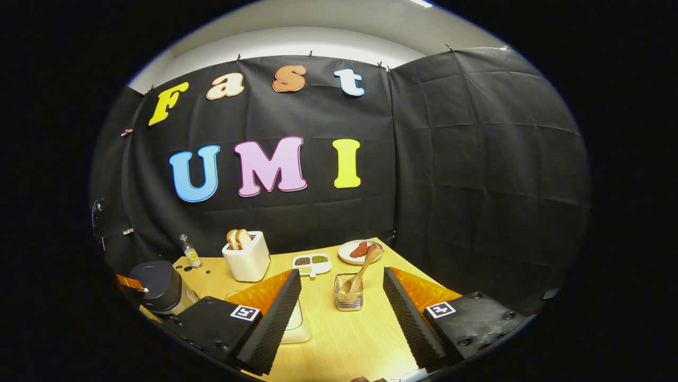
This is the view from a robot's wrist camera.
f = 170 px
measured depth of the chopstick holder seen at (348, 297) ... 0.36 meters
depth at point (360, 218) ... 1.04 meters
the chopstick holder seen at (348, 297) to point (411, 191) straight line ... 0.91 meters
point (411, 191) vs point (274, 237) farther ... Point (411, 191)
